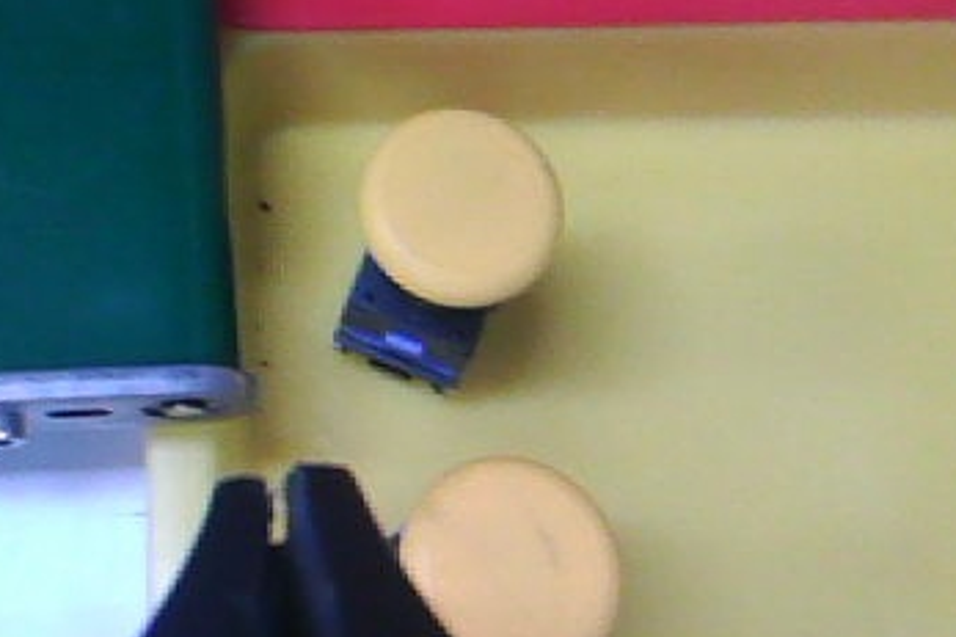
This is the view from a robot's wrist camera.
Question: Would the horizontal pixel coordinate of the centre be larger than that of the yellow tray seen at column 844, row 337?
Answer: No

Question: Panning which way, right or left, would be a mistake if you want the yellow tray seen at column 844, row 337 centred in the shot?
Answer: Left

